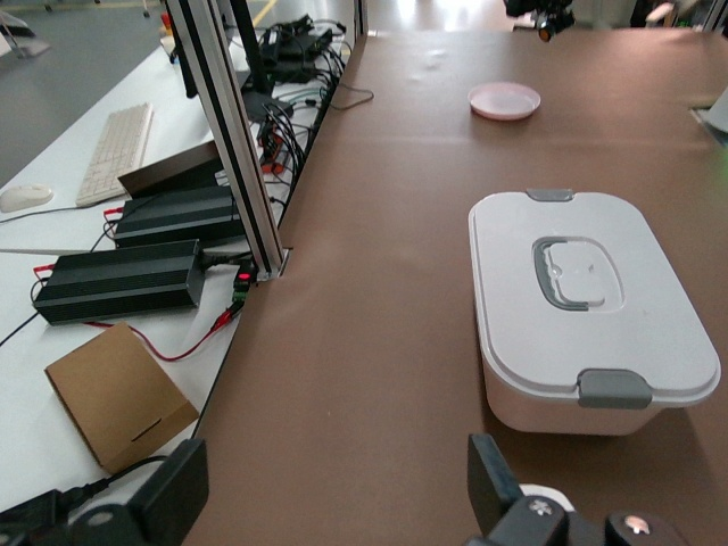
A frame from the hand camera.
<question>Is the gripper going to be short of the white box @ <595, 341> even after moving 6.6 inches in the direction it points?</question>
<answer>yes</answer>
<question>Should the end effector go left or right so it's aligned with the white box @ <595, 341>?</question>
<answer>right</answer>
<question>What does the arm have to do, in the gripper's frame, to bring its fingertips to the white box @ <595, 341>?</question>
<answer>right by 9.7 inches; down by 1.2 inches; forward by 11.4 inches</answer>
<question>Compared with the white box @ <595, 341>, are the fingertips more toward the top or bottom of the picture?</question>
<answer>bottom</answer>
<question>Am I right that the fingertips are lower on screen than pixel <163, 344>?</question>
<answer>yes</answer>
